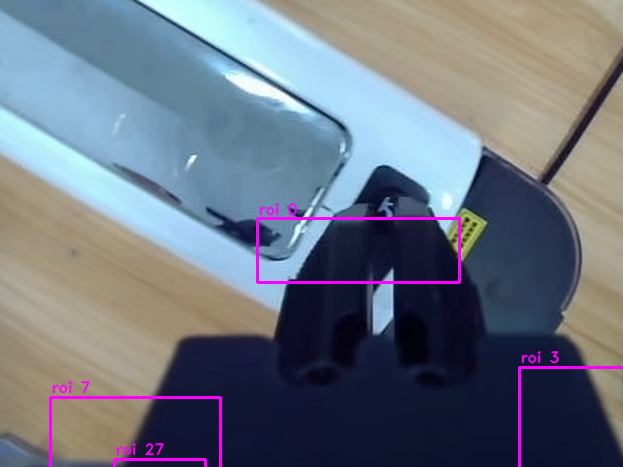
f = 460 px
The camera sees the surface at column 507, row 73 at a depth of 33 centimetres.
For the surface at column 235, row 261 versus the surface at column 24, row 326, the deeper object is the surface at column 24, row 326.
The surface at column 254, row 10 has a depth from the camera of 16 centimetres.
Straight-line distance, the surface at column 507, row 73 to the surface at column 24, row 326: 44 centimetres.
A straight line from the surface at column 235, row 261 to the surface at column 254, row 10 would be 9 centimetres long.
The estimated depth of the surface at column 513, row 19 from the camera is 33 centimetres.
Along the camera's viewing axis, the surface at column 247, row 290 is 17 centimetres out.
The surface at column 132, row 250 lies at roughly 39 centimetres from the camera.
